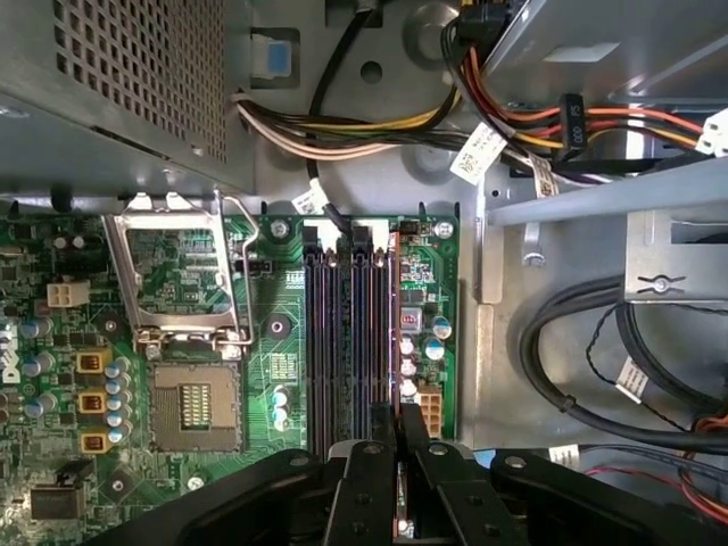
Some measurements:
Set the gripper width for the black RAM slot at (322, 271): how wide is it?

1.5 cm.

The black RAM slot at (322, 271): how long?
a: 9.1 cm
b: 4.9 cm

a: 9.1 cm

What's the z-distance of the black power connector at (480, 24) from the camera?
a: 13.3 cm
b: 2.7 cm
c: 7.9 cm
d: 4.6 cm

a: 13.3 cm

